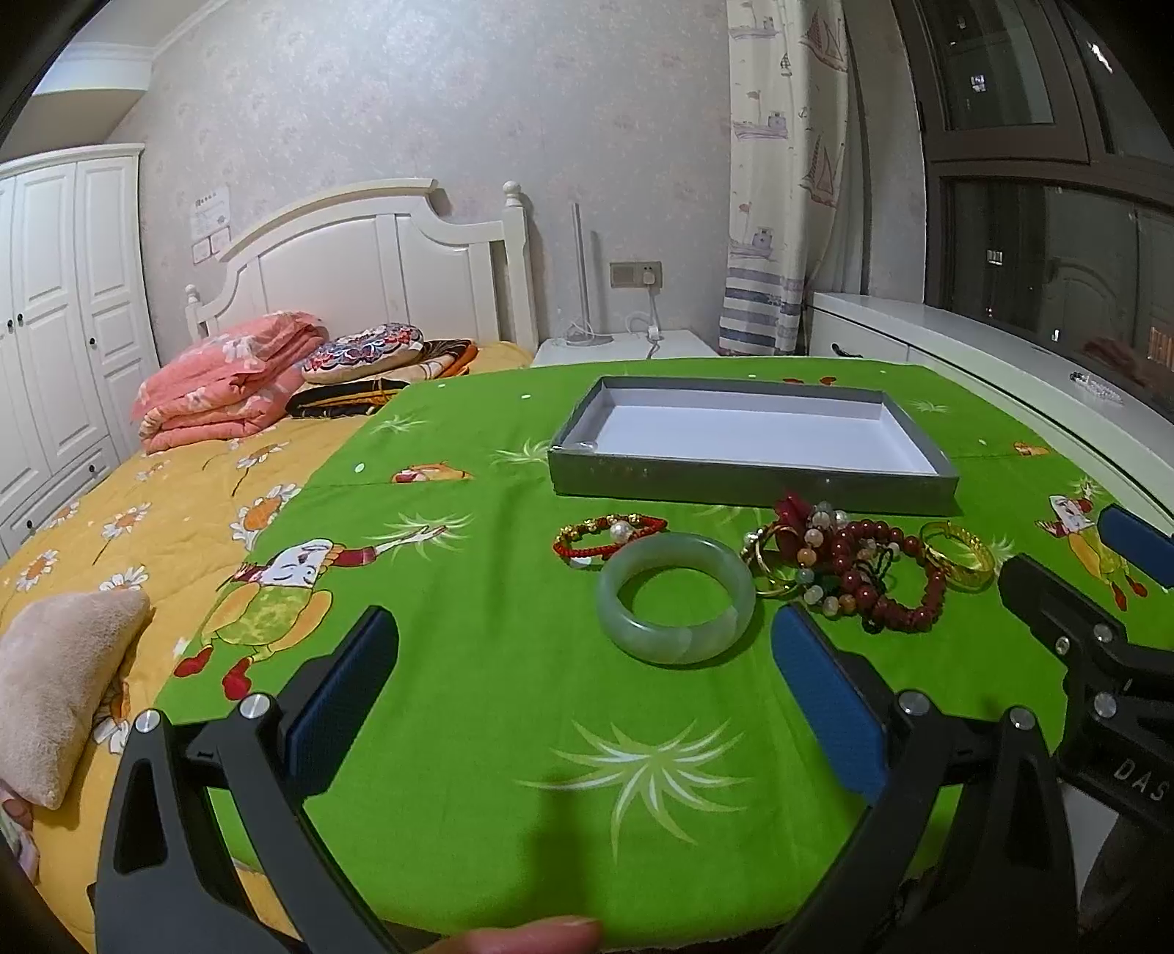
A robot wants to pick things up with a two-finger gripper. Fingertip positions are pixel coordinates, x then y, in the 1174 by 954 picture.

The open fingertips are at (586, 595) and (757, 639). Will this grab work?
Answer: Yes

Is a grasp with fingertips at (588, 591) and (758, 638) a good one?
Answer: Yes

